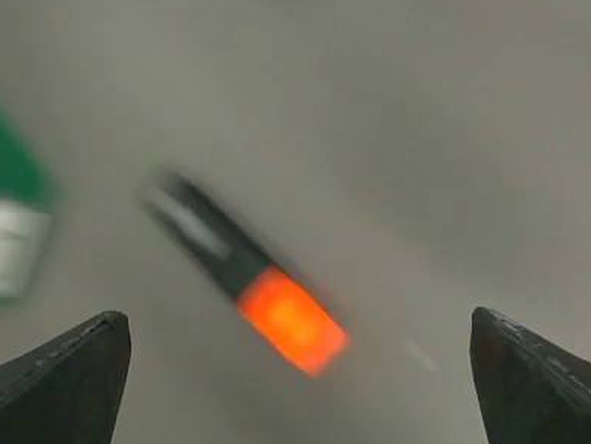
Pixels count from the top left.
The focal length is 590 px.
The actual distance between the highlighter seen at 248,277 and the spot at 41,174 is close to 13.0 centimetres.
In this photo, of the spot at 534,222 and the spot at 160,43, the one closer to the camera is the spot at 534,222.
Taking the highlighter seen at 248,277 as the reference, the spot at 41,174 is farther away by 4.4 centimetres.
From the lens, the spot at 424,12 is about 25.9 centimetres away.
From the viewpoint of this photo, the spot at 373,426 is 26.0 centimetres away.
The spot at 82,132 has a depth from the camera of 31.2 centimetres.
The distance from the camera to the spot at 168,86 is 29.7 centimetres.
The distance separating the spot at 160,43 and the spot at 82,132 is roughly 6.3 centimetres.
